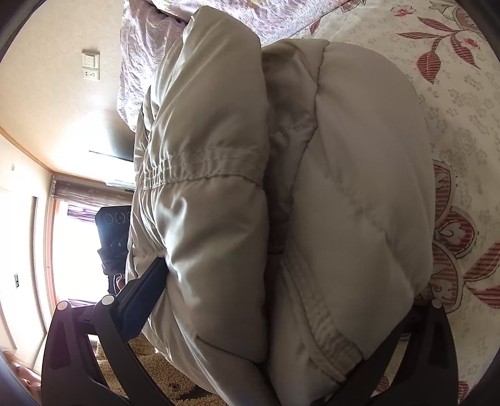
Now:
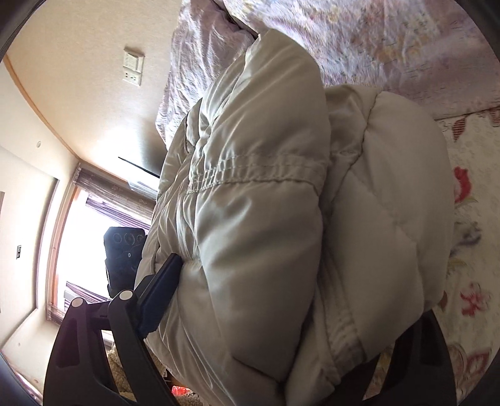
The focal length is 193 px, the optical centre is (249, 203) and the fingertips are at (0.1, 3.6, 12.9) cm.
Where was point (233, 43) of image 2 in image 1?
[162, 27]
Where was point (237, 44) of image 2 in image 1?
[164, 27]
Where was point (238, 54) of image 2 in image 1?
[167, 34]
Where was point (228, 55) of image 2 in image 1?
[160, 36]
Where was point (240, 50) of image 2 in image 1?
[167, 31]
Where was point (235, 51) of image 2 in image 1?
[164, 33]
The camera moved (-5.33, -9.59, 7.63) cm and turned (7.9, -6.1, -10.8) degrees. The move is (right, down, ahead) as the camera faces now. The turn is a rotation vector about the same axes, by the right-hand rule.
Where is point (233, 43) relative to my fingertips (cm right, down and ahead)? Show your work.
In image 1: (162, 27)
Lens distortion: too large to triangulate
Estimated depth ≈ 19.8 cm
Right of the camera ≈ -2.2 cm
Down from the camera ≈ -22.2 cm
Offset = (right, down, depth) - fingertips = (-2.2, -22.2, 19.8) - (0.1, 3.6, 12.9) = (-2.3, -25.8, 6.9) cm
Between the fingers? no
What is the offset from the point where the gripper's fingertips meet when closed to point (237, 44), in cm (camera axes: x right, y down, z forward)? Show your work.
In image 1: (164, 27)
Lens distortion: too large to triangulate
Estimated depth ≈ 19.8 cm
Right of the camera ≈ -1.7 cm
Down from the camera ≈ -21.9 cm
Offset = (right, down, depth) - fingertips = (-1.7, -21.9, 19.8) - (0.1, 3.6, 12.9) = (-1.8, -25.5, 6.9) cm
Between the fingers? no
